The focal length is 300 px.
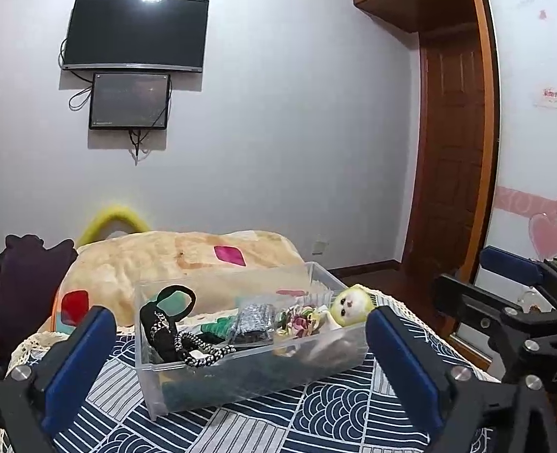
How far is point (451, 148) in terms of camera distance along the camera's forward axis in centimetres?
191.4

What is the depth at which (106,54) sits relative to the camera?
111.4cm

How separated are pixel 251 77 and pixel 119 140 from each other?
801mm

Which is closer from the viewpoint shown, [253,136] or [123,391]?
[123,391]

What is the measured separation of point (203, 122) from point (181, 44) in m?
0.446

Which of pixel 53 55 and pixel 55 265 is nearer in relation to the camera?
pixel 55 265

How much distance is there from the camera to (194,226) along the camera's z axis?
1.637 metres

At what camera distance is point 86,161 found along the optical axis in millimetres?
1268

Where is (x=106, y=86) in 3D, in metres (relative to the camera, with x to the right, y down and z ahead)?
(-0.799, -0.674, 1.160)

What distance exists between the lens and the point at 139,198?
1.454 m

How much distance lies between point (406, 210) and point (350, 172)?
2.281 ft

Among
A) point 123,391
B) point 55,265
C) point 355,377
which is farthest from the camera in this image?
point 55,265

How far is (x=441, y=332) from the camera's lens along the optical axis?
4.656 feet

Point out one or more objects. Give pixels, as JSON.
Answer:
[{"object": "clear bin", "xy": [241, 377]}]

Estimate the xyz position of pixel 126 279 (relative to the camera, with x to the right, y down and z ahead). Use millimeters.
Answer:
(-367, 130, 663)

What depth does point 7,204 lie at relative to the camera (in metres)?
1.092

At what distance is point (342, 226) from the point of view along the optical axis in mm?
2134

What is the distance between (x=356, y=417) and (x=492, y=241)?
1314 millimetres
